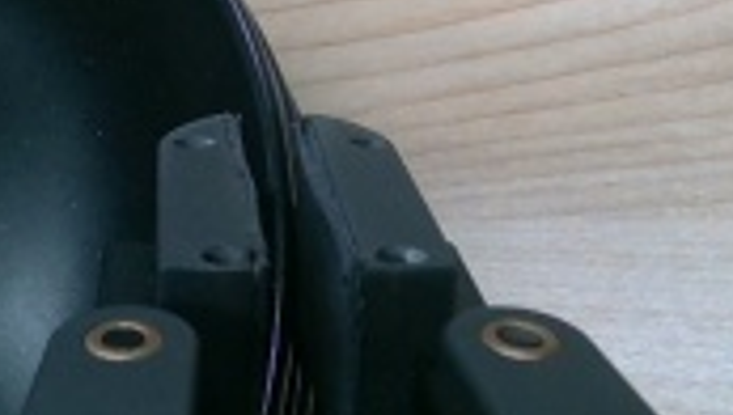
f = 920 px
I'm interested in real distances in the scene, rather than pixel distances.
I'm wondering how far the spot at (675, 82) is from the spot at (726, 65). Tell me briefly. ~0.8 cm
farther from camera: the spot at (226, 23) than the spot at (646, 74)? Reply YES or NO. NO
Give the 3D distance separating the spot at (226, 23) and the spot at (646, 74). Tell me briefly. Close to 7.6 cm.
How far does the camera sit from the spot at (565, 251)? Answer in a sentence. Its depth is about 15.2 cm.
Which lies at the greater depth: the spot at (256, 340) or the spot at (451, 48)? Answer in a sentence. The spot at (451, 48) is the farther one.
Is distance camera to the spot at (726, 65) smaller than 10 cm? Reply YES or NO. NO
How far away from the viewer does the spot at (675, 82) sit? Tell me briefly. 16.1 cm from the camera.
